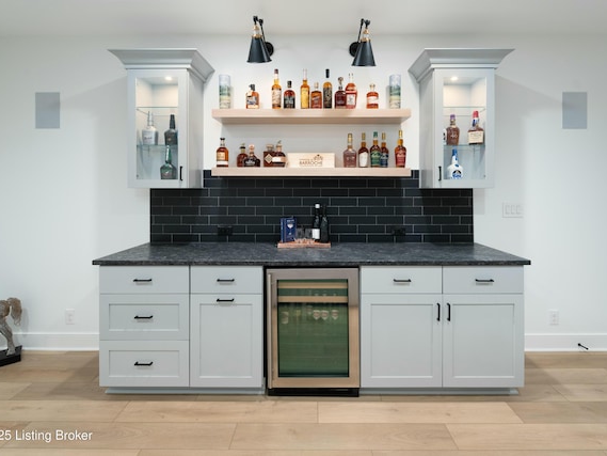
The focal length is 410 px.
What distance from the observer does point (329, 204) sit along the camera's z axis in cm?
327

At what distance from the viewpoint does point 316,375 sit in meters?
2.55

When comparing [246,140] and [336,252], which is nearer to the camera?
[336,252]

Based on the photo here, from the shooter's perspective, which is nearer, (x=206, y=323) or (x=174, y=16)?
(x=206, y=323)

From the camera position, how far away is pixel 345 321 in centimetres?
255

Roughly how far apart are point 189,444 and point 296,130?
225 centimetres

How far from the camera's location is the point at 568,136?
326 cm

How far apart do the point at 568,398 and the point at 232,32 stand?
343cm

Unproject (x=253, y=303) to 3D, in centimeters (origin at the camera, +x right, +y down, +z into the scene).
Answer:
(-30, 46, 253)

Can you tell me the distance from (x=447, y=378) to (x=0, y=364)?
3.13 metres

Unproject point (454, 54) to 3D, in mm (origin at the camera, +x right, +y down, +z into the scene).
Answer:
(1049, -1196, 2846)

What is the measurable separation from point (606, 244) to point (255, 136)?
2940mm

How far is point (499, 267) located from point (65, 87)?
349cm

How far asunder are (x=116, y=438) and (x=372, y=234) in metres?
2.13

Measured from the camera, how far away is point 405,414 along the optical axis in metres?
2.33

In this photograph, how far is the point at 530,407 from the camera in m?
2.38

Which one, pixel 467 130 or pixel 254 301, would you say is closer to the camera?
pixel 254 301

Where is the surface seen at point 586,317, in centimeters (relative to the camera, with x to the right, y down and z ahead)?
(228, 72, 329)

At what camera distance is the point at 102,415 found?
2365 mm

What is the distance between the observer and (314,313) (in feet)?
8.38

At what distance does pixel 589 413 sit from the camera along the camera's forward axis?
2.30 meters
